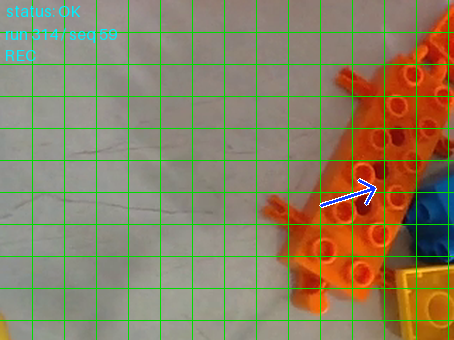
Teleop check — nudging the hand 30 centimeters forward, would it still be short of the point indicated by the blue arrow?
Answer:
No.
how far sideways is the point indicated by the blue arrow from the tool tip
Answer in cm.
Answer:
3.5 to the right
